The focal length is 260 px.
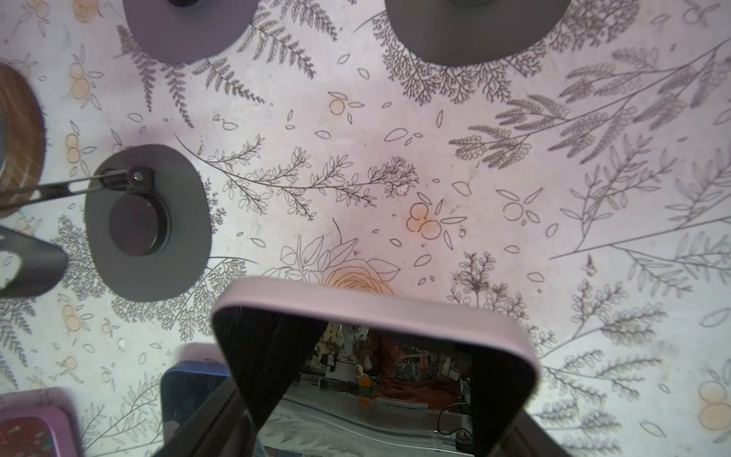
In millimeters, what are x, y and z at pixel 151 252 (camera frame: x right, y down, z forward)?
(-117, 16, 143)

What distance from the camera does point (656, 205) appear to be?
0.351ft

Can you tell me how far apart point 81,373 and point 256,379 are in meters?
0.18

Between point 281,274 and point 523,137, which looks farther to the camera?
point 281,274

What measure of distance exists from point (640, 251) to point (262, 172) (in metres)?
0.18

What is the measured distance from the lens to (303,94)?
0.13m

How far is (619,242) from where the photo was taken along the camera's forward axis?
110 millimetres

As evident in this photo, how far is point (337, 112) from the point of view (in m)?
0.13

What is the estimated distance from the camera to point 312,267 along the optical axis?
0.434ft

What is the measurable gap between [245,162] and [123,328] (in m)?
0.12

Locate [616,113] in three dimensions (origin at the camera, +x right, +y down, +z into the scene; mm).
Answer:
(108, -43, 108)

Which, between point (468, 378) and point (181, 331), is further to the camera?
point (181, 331)

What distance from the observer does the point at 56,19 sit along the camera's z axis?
0.15 metres

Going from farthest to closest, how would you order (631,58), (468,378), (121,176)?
(121,176) > (631,58) > (468,378)

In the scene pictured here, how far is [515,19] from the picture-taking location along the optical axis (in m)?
0.11

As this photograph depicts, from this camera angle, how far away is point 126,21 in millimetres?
144

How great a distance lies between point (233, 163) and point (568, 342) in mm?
181

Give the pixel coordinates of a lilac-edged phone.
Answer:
(376, 309)
